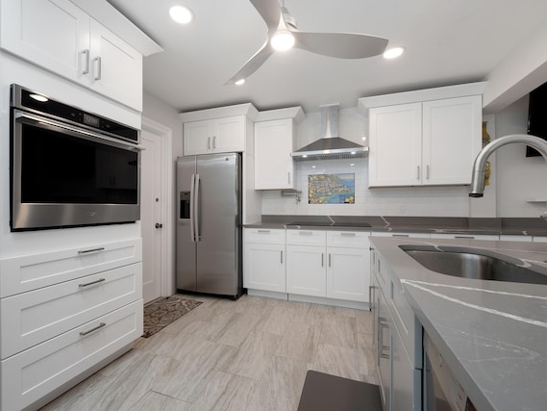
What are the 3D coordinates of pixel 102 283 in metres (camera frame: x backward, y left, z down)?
(-1.57, 1.13, 0.51)

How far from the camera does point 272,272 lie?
3025 millimetres

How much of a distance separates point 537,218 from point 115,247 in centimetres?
410

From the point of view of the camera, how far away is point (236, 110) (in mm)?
3101

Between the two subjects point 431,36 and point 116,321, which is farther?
point 431,36

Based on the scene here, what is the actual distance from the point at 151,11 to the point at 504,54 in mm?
2893

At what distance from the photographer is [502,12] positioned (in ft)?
5.80

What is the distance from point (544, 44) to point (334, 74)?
149 cm

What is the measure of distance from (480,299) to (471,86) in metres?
2.97

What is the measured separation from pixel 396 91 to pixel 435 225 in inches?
64.0

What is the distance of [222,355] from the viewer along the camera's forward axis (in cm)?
188

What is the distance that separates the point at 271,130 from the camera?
331 centimetres

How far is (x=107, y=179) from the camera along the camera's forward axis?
5.39 ft

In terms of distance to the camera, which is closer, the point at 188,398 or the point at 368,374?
the point at 188,398

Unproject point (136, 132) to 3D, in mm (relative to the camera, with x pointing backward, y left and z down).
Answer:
(-1857, 1060, -565)

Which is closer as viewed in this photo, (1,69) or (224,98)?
(1,69)

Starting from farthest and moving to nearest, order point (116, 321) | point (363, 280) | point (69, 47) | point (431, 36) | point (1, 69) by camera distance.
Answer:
1. point (363, 280)
2. point (431, 36)
3. point (116, 321)
4. point (69, 47)
5. point (1, 69)

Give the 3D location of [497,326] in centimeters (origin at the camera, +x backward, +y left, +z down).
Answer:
(-47, -40, 22)

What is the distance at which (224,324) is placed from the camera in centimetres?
237

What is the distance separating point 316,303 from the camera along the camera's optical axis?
9.69ft

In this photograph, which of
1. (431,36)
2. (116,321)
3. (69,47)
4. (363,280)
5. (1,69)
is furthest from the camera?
(363,280)

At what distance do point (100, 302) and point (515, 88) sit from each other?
3712 mm

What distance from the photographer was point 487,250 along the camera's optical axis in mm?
1265
